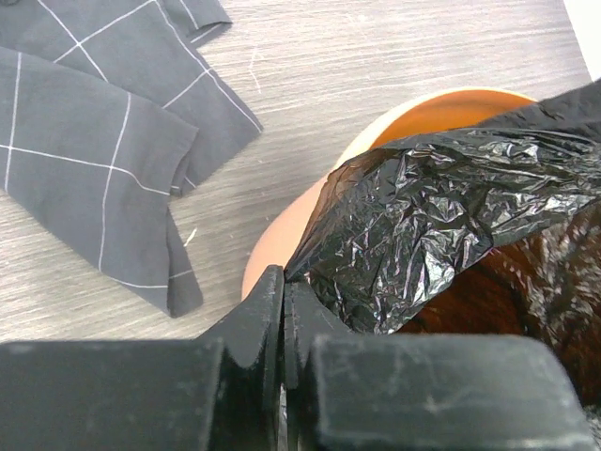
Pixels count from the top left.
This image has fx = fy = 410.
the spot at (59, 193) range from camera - 0.353 m
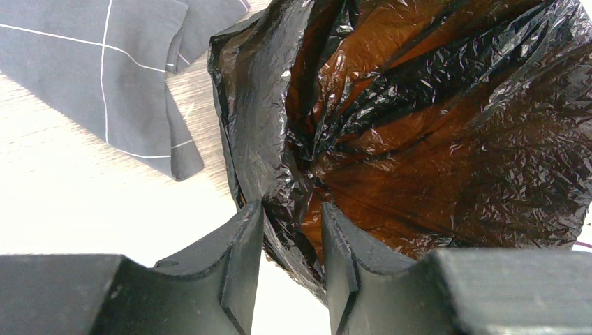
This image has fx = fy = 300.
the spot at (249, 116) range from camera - 0.151 m
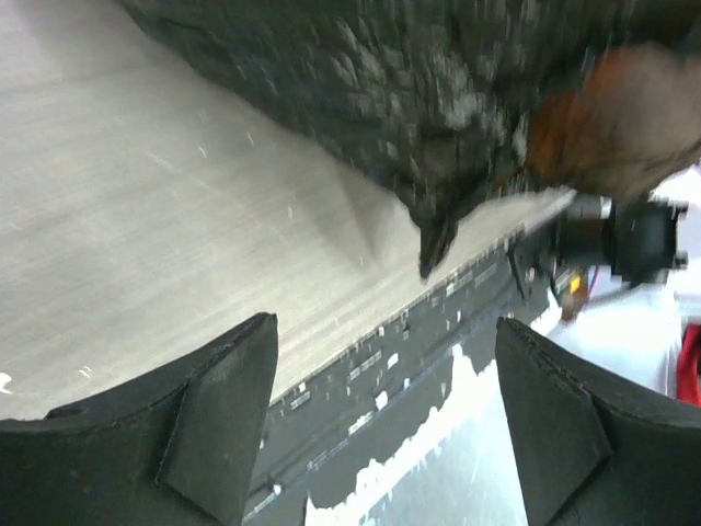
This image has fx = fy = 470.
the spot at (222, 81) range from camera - 0.310 m
